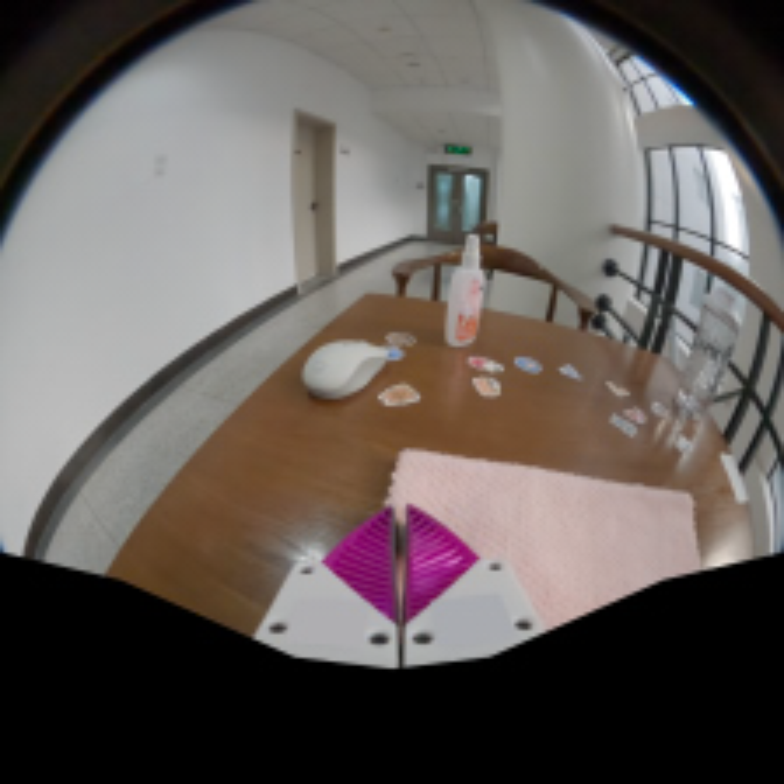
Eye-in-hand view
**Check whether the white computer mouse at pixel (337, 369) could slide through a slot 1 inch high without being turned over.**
no

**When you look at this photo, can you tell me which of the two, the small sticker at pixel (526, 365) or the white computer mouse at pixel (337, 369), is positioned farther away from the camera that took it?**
the small sticker

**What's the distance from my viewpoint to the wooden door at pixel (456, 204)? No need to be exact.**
237 inches

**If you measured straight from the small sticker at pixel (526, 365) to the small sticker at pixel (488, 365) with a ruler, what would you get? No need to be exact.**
2 inches

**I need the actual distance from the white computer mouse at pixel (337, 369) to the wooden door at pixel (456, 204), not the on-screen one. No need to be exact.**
287 inches

